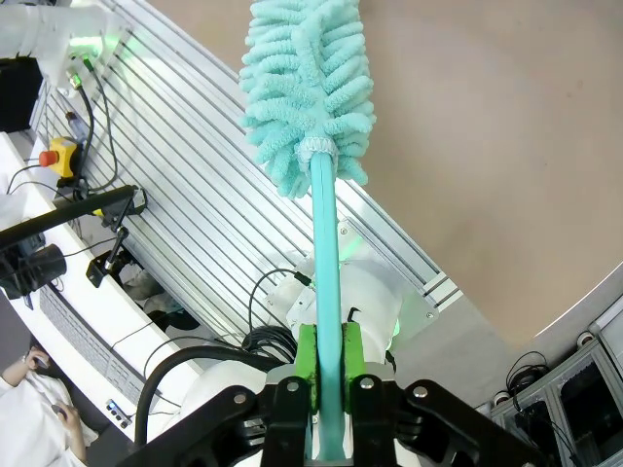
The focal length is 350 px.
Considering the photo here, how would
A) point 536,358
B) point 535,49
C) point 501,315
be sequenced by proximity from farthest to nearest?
1. point 536,358
2. point 501,315
3. point 535,49

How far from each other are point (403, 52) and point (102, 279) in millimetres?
690

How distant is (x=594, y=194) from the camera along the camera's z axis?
32.2 cm

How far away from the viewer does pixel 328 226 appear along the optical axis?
13.7cm

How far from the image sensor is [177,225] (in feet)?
2.209

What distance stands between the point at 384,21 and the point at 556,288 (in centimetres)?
38.9

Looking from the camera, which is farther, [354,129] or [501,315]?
[501,315]

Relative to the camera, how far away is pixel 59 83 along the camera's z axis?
561 millimetres

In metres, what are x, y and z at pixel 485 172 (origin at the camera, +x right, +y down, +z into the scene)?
(0.199, -0.077, 0.360)

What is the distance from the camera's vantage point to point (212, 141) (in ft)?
1.937

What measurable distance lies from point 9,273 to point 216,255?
0.635 metres

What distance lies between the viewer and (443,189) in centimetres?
38.1

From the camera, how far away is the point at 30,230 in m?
0.356

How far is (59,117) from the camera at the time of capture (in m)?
0.669

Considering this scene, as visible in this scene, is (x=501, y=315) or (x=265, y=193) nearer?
(x=501, y=315)

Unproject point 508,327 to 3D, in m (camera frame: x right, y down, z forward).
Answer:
(0.269, 0.117, 0.413)

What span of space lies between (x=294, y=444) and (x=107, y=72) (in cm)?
78.7

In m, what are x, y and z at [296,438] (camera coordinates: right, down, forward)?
(-0.003, 0.051, 0.081)

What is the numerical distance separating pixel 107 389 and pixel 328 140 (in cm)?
98.2

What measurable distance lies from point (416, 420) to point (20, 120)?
2.417 meters

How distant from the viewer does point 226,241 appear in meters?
0.652

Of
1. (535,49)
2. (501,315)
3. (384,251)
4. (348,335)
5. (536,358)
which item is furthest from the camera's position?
(536,358)

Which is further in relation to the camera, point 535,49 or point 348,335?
point 535,49
